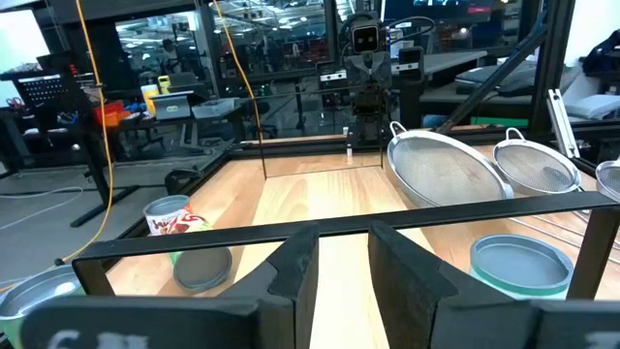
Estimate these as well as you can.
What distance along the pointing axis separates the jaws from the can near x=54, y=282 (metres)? 0.12 metres
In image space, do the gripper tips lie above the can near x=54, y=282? yes
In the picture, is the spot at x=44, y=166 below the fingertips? no
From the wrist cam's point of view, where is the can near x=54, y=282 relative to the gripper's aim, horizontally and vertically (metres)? left 0.23 metres, then down 0.12 metres
